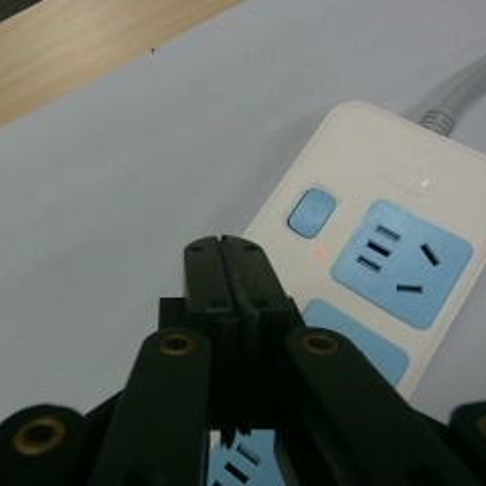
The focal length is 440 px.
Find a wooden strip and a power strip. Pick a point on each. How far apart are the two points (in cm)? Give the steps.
Wooden strip: pixel (43, 53), depth ≈ 27.2 cm
Power strip: pixel (379, 223), depth ≈ 14.8 cm
Difference across the image ≈ 18.9 cm
Depth difference = 27.2 - 14.8 = 12.4 cm
Distance = √(difference across the image² + depth difference²) = √(18.9² + 12.4²) = 22.6 cm
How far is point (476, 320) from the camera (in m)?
0.161
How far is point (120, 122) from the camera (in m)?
0.216
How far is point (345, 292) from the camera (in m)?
0.143
